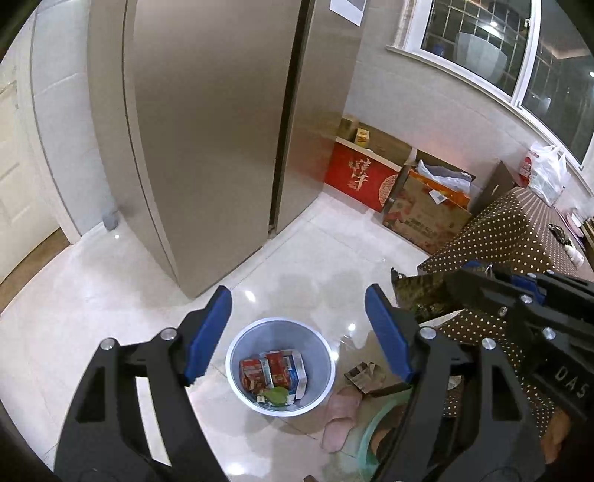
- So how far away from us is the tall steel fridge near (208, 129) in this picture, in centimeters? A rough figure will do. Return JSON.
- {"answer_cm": 42}
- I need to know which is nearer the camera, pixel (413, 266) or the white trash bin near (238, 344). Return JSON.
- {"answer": "white trash bin near (238, 344)"}
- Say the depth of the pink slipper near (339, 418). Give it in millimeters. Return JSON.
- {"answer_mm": 487}
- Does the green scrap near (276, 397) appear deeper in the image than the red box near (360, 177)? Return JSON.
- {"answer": false}
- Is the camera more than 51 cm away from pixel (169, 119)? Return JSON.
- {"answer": false}
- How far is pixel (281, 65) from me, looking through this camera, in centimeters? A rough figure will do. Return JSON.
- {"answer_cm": 46}
